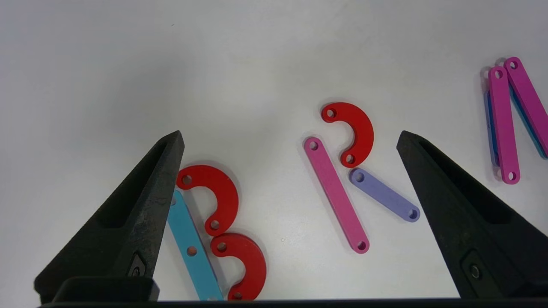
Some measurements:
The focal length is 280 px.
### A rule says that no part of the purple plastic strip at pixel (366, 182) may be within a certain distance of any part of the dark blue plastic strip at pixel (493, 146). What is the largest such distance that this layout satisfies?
10.6 cm.

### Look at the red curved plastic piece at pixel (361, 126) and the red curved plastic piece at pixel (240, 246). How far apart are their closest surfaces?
11.7 cm.

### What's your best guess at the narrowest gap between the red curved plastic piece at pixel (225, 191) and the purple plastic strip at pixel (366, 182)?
11.5 cm.

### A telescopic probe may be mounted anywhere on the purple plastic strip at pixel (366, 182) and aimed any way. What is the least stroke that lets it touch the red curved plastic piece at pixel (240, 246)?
11.3 cm.

